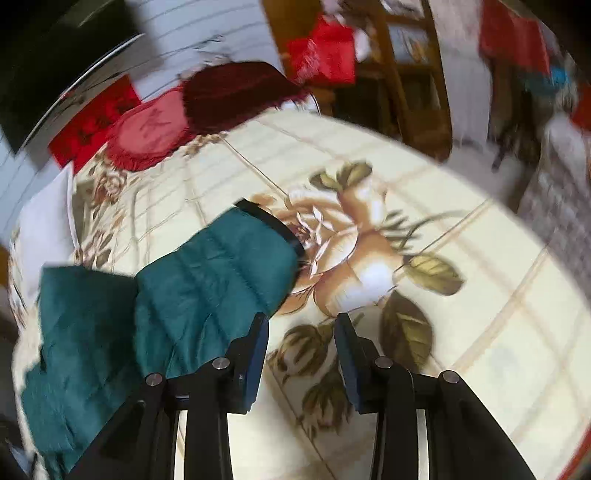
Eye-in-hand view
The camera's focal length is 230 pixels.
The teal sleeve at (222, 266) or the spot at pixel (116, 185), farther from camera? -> spot at pixel (116, 185)
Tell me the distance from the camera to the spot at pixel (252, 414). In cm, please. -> 15.0
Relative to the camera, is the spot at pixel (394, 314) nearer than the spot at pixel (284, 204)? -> yes
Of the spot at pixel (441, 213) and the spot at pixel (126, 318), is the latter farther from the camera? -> no
